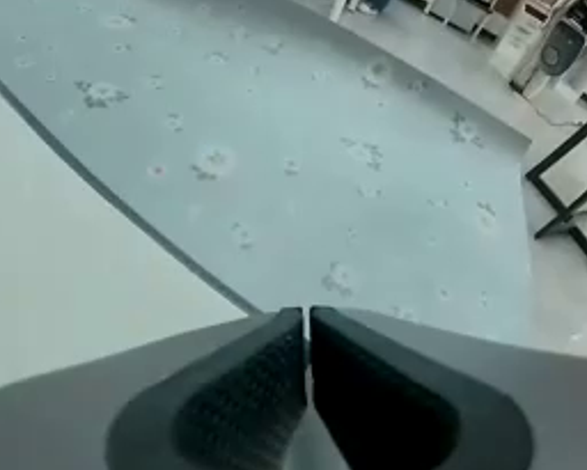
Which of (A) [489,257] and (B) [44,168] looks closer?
(B) [44,168]

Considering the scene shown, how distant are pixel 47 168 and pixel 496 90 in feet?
9.42

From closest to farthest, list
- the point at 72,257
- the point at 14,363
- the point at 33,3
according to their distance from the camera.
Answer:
the point at 14,363 < the point at 72,257 < the point at 33,3

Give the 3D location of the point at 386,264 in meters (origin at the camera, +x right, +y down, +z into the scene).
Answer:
(0.042, 0.014, 0.158)

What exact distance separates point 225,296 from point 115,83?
0.13 metres

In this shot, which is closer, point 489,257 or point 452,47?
point 489,257

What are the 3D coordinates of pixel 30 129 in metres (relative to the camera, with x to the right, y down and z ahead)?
(-0.124, -0.042, 0.134)

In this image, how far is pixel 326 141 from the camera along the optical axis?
192 millimetres

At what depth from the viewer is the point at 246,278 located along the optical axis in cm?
13.5

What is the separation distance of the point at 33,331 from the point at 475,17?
3.82 meters

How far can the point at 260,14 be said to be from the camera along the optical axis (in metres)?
0.22

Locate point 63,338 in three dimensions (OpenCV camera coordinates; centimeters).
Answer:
(-7.3, 3.7, 10.3)

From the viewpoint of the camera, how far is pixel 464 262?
170mm

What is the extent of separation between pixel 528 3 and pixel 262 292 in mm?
3931

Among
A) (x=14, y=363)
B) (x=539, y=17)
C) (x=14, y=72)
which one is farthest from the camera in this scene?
(x=539, y=17)

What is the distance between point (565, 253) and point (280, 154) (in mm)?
1634

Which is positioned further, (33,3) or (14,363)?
(33,3)

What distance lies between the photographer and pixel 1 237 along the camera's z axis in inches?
4.28

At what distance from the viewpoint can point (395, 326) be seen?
106mm

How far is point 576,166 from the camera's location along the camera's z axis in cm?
180.1

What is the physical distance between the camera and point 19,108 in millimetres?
136

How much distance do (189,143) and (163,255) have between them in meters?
0.06

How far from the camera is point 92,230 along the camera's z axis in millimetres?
124
